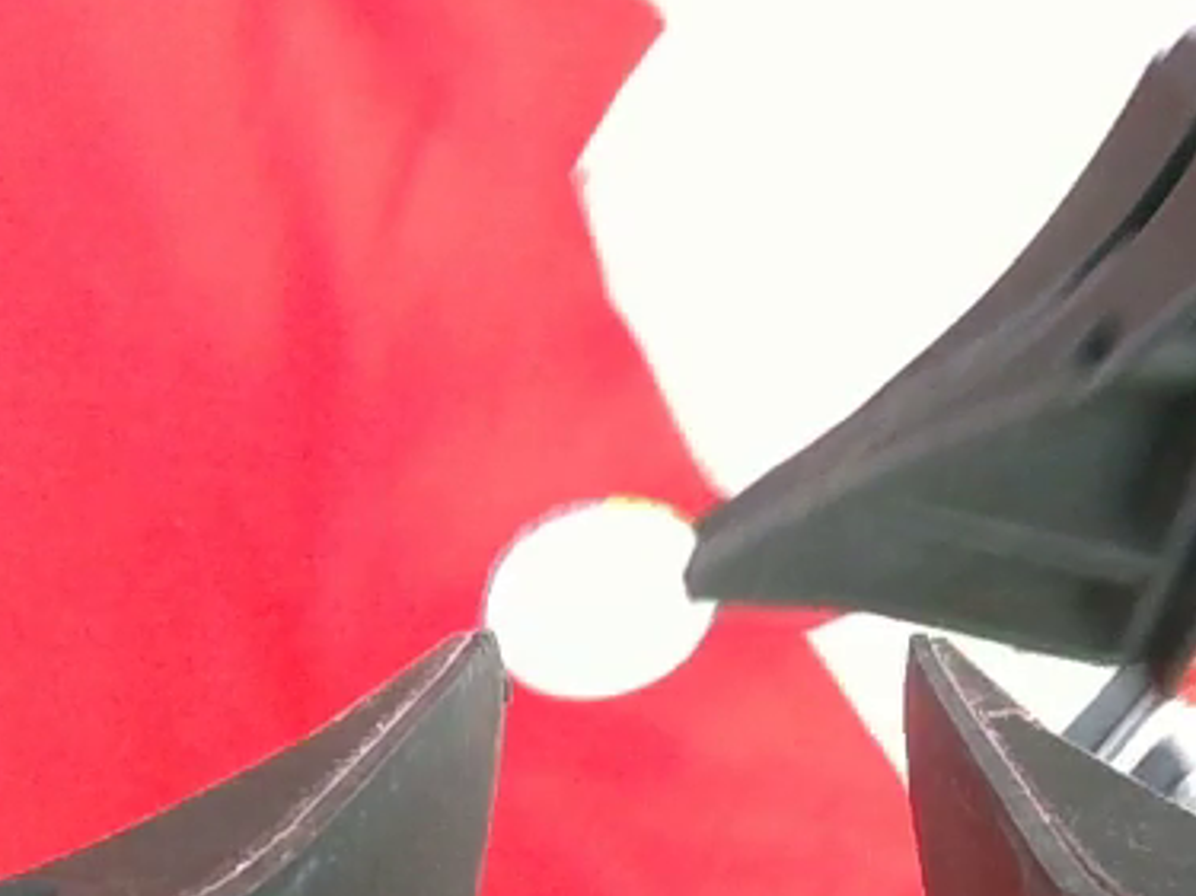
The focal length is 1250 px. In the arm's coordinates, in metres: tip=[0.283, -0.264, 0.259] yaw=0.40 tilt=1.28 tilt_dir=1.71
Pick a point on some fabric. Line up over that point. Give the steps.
Fabric: at (173, 68)
Going straight down, the gripper lands at: (117, 798)
Offset right in the image ≈ -0.016 m, after correcting for the viewing angle (in raw pixels, the point is right of the landing spot)
Offset up in the image ≈ 0.221 m
Image right, in the arm's axes = (cos(yaw), sin(yaw)) = (cos(0.40), sin(0.40)) = (0.921, 0.389)
Image up, in the arm's axes = (-sin(yaw), cos(yaw)) = (-0.389, 0.921)
Move = offset right · image right + offset up · image up = -0.016 · (0.921, 0.389) + 0.221 · (-0.389, 0.921) = (-0.101, 0.197) m
Goal = tip + move = (0.283, -0.264) + (-0.101, 0.197) = (0.182, -0.067) m
Length of the move = √((-0.101)² + 0.197²) = 0.221 m
Lined up already (within 0.02 m)? 0.221 ≥ 0.02, so no
